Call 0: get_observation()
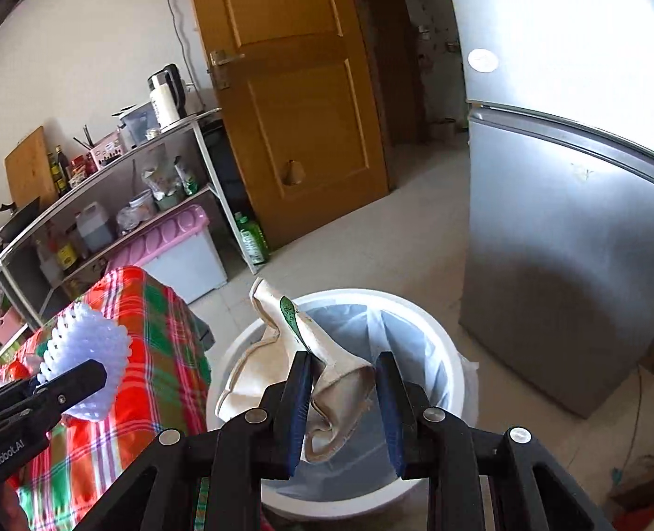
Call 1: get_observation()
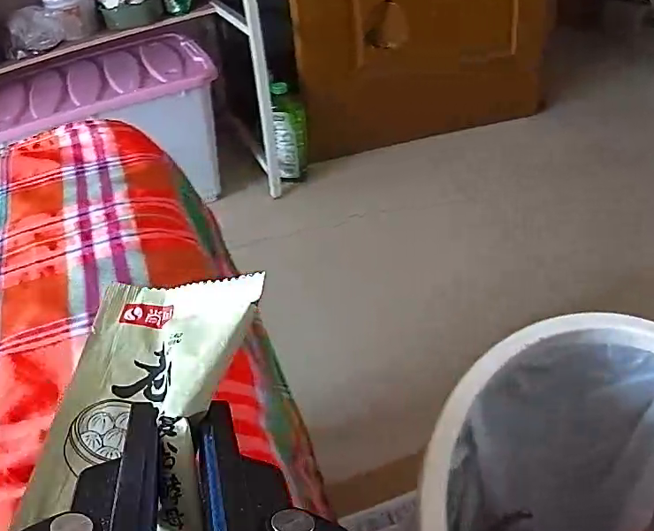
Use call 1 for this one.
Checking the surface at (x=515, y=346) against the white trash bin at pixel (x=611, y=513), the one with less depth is the surface at (x=515, y=346).
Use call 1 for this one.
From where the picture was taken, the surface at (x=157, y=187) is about 34.0 centimeters away.
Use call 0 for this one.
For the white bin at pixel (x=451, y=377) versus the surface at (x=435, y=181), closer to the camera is the white bin at pixel (x=451, y=377).
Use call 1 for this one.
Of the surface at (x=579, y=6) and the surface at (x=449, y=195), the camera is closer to the surface at (x=449, y=195).
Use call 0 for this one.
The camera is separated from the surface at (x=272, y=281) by 117.6 centimeters.
